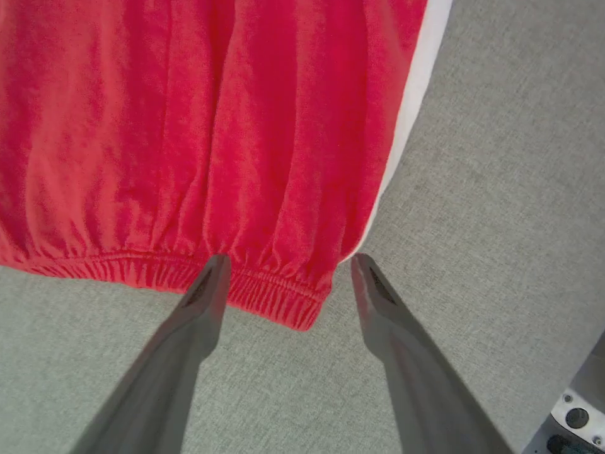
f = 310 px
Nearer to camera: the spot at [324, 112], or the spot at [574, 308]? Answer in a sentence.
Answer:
Between the spot at [324, 112] and the spot at [574, 308], the one more in the foreground is the spot at [324, 112].
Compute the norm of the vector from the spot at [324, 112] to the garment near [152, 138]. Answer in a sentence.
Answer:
Measured point to point, the spot at [324, 112] and the garment near [152, 138] are 7.7 cm apart.
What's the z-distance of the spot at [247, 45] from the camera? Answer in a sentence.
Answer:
From where the picture was taken, the spot at [247, 45] is about 12.7 cm away.
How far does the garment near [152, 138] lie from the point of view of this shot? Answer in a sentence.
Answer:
The photo places the garment near [152, 138] at a depth of 13.6 cm.
